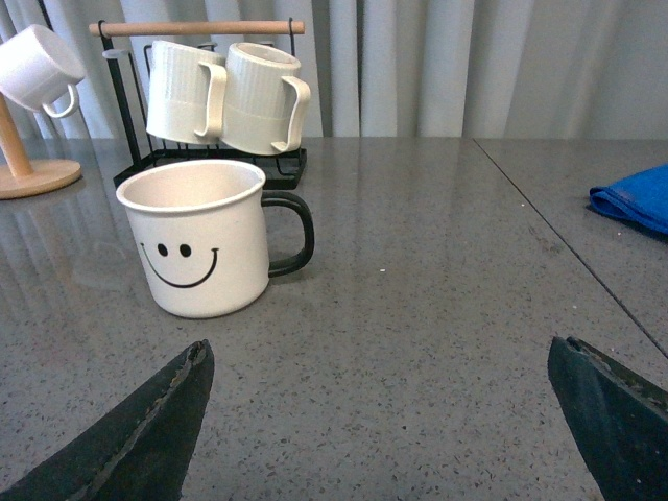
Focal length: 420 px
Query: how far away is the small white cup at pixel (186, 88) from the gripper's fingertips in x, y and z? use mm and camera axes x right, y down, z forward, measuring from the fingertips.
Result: (-163, -198, 333)
